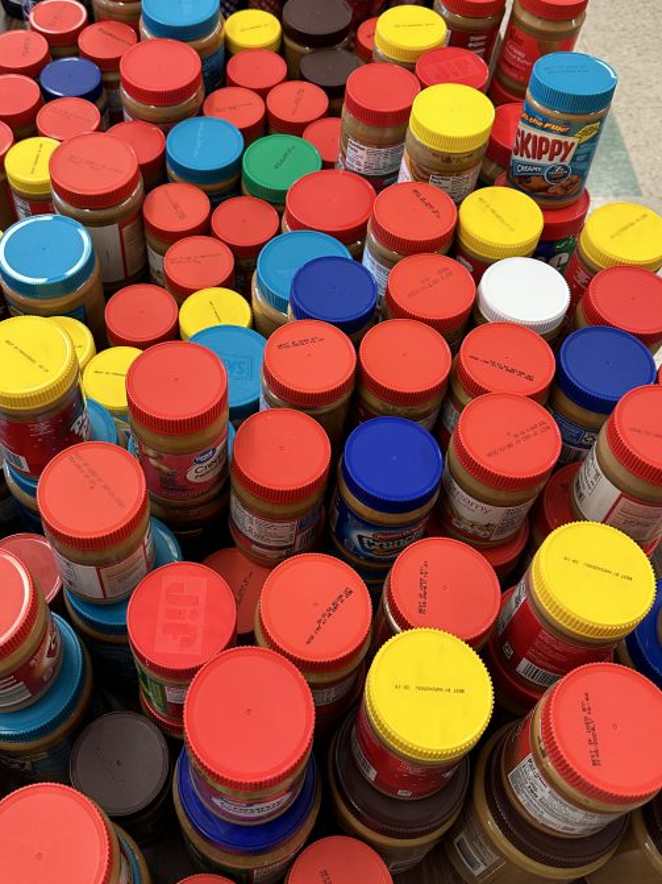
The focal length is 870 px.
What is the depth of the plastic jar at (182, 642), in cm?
74.0
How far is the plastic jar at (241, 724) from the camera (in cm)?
65.4
